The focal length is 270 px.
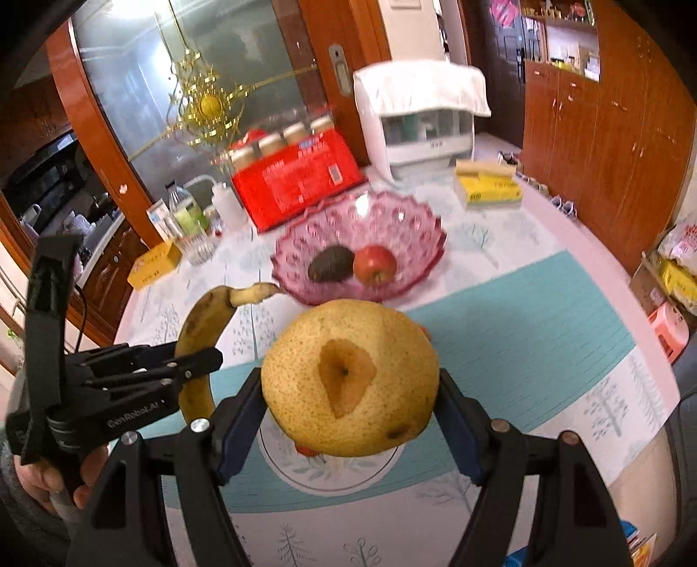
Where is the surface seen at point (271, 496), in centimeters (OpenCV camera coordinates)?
(-9.8, 24.6, 25.6)

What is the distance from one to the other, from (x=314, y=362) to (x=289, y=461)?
0.273 metres

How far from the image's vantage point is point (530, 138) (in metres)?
1.507

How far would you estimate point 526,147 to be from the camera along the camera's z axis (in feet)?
5.254

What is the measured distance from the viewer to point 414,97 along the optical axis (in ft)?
1.327

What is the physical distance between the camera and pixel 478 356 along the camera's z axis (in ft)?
1.037

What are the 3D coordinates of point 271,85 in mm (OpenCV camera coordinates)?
(-204, -559, 503)

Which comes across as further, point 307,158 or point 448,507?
point 307,158

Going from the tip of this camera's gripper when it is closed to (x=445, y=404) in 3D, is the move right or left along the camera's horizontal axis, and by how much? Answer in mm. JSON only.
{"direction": "right", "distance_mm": 34}

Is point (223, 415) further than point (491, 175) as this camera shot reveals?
No

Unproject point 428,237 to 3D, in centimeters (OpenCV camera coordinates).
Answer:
(12.4, -9.8, 39.9)

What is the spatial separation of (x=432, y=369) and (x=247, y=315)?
413 mm

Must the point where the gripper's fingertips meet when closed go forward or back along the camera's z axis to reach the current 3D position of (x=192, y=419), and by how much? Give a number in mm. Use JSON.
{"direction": "forward", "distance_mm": 34}

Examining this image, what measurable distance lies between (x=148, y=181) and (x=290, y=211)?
19.69 inches

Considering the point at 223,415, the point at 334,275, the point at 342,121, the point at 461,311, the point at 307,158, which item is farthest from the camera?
the point at 342,121

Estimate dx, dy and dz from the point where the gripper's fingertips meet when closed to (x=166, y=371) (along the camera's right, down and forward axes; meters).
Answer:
(-0.112, 0.007, 0.001)

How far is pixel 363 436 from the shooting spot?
0.083 m

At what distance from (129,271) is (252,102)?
146.9 centimetres

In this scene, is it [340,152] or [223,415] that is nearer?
[223,415]

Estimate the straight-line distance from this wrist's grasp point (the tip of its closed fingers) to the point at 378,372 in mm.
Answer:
45

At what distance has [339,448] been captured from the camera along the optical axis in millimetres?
86

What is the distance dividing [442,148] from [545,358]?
482mm

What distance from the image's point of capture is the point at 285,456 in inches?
11.40

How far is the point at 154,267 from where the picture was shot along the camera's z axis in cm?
59.0

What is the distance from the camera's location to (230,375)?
37.9 centimetres

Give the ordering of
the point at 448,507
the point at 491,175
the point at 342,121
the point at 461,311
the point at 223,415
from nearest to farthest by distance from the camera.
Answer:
the point at 223,415 < the point at 448,507 < the point at 461,311 < the point at 491,175 < the point at 342,121

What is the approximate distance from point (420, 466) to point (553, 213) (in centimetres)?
56.8
